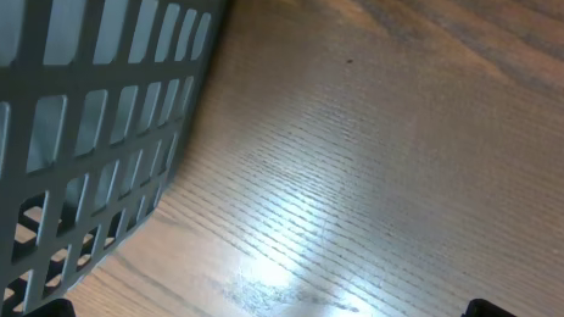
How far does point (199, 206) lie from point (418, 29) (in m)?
0.197

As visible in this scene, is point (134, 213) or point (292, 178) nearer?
point (134, 213)

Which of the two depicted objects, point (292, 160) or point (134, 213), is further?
point (292, 160)

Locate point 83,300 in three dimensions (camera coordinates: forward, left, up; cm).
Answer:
(35.6, 18.8, -13.4)

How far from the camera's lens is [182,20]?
190 mm

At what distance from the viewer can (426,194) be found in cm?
26.4

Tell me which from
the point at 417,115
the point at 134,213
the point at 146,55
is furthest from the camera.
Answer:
the point at 417,115

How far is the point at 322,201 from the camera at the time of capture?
28.2 cm

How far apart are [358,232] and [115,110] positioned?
187 millimetres

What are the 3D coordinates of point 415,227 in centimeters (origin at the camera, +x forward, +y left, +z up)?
(26.9, -9.1, -4.7)

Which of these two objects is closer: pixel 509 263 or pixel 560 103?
pixel 560 103

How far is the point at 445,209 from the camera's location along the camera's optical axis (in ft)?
0.862

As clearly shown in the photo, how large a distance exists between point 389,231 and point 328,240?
0.043m

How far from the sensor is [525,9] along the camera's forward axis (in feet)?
0.758

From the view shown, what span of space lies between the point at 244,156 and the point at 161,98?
99mm

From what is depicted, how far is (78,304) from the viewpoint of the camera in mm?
358

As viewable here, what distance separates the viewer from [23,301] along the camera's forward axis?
15.0 centimetres

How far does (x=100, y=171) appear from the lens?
16.7 centimetres

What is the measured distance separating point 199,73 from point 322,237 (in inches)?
5.60

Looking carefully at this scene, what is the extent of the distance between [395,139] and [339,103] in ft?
0.143

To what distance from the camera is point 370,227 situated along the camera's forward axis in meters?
0.277

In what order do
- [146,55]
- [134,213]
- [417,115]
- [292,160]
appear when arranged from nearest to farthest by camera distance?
[146,55] < [134,213] < [417,115] < [292,160]

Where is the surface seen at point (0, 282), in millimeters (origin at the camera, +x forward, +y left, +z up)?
(128, 97, -42)
